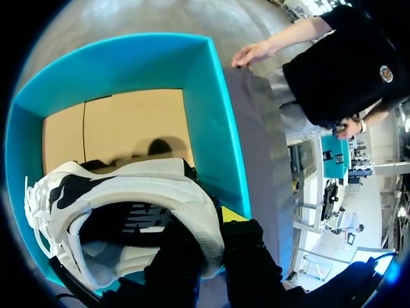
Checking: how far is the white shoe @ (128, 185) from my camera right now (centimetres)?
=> About 7.0 cm
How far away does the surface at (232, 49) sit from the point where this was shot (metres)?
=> About 1.354 m
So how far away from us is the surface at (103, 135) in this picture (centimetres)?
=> About 17.4 cm
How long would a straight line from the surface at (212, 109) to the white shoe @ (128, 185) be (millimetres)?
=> About 125 mm
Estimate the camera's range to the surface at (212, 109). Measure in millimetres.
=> About 155 mm
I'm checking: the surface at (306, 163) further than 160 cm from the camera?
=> No
